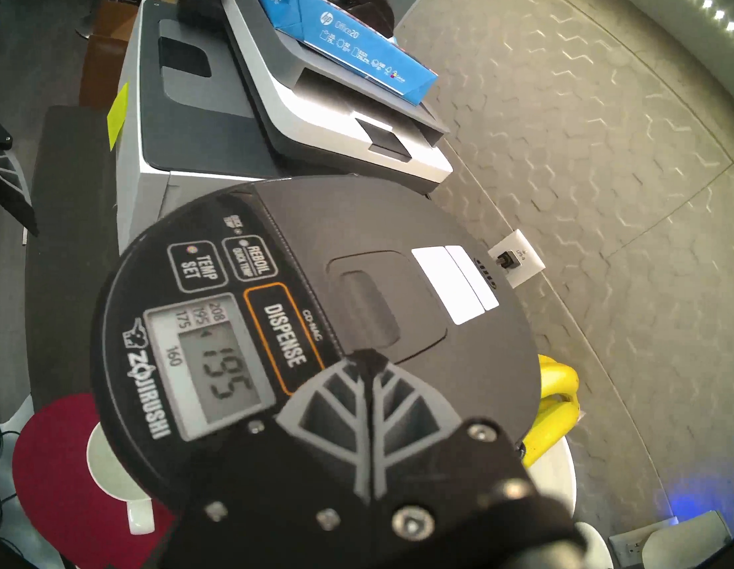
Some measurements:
The DISPENSE button at (284, 340) is how far from the camera?
Answer: 12.0 cm
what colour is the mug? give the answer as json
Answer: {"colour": "white"}
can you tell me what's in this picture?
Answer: a gripper is over the top of a black zojirushi water boiler, with a printer, some bananas and a white mug on a red round mat around it.
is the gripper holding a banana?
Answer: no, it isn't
Going by depth from the camera, is the spot at (179, 393) the nearer one relative to the spot at (316, 125)? Write 1 for yes and 0 for no.
Answer: 1
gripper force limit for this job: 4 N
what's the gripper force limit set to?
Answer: the gripper force limit is 4 N.
